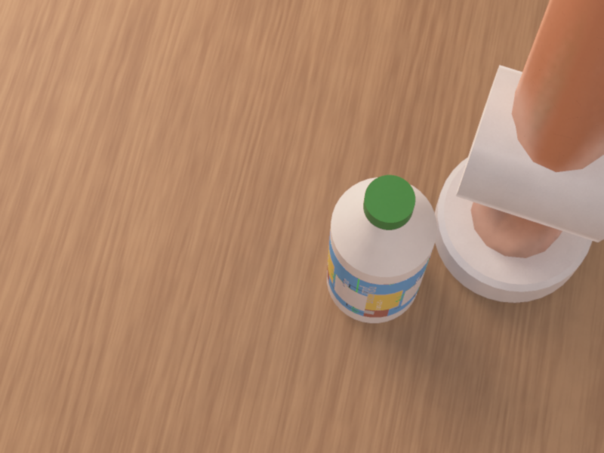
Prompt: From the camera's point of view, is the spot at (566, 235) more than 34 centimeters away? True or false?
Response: True

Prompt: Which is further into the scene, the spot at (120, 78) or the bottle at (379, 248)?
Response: The spot at (120, 78)

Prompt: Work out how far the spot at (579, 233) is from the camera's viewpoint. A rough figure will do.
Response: 68 centimeters

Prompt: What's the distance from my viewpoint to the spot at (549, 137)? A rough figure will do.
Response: 63 centimeters

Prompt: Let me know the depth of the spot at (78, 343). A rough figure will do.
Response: 79 centimeters

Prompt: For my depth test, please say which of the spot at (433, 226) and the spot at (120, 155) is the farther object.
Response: The spot at (120, 155)

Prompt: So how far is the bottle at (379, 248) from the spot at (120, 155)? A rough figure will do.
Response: 25 centimeters

